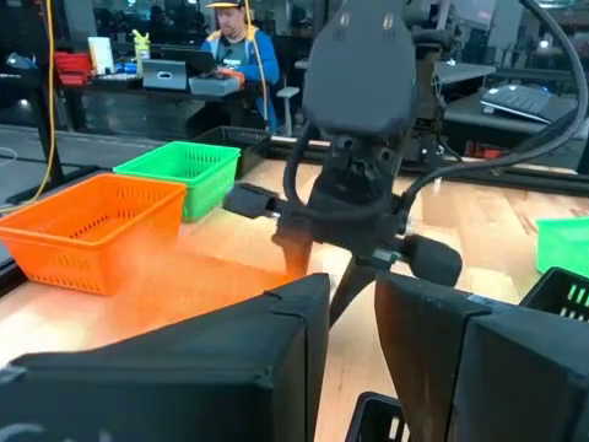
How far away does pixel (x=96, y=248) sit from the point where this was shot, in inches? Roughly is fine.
16 inches
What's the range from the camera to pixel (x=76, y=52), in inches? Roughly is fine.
109 inches
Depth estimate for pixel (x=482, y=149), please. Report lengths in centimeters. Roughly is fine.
106 centimeters
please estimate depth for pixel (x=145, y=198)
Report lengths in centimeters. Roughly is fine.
59 centimeters
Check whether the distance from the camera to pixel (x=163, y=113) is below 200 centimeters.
nope
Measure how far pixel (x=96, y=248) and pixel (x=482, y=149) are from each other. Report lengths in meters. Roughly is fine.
0.99 meters
